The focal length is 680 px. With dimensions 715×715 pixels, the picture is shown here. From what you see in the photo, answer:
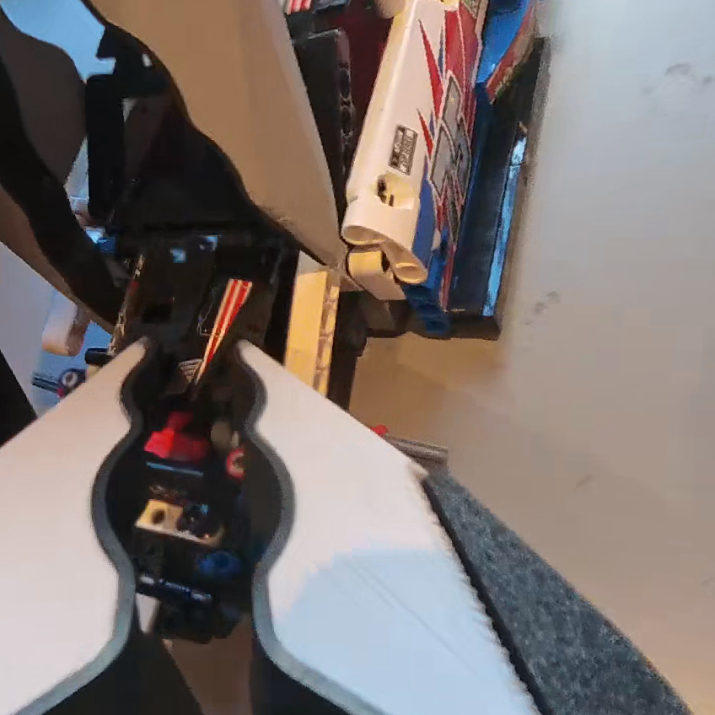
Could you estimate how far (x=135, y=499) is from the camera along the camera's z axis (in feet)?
0.333

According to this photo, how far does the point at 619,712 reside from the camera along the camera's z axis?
7.1cm

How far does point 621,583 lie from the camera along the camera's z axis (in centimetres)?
15.9

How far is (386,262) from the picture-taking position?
6.57 inches

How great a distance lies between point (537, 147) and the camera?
0.723ft

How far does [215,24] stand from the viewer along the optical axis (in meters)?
0.122

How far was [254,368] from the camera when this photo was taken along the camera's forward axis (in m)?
0.122

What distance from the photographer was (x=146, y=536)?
0.153 meters

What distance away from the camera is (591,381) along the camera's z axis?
0.598 feet
